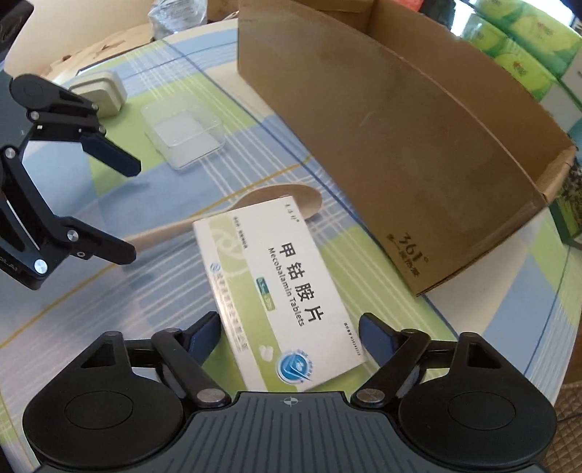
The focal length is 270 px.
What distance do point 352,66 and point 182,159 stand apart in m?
0.159

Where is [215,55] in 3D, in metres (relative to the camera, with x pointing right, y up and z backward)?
(-0.110, 0.287, -0.311)

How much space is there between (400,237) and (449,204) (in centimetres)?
5.2

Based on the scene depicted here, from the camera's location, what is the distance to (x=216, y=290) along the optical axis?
146mm

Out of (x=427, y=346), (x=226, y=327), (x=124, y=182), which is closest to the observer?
(x=427, y=346)

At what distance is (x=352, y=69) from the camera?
137 mm

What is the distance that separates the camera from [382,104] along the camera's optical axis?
0.440 ft

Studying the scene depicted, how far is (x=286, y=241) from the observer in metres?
0.165

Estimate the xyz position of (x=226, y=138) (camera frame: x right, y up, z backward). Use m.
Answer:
(-0.060, 0.106, -0.235)

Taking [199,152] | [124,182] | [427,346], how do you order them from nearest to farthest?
[427,346], [124,182], [199,152]

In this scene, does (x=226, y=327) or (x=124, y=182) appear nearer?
(x=226, y=327)

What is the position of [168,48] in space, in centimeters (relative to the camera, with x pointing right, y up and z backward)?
(-19.9, 33.2, -31.8)

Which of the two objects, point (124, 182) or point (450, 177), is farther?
point (124, 182)

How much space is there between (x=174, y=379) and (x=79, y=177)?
0.779 ft

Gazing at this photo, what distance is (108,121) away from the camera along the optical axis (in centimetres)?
23.1

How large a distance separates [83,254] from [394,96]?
7.46 inches

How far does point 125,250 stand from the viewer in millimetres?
138

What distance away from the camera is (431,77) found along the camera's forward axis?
0.262m

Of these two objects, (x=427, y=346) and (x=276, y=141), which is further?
(x=276, y=141)

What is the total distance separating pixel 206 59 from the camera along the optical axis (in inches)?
12.00

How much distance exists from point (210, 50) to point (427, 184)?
1.256 feet

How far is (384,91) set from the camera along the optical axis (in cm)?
12.6

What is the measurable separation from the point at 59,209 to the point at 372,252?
0.274 meters
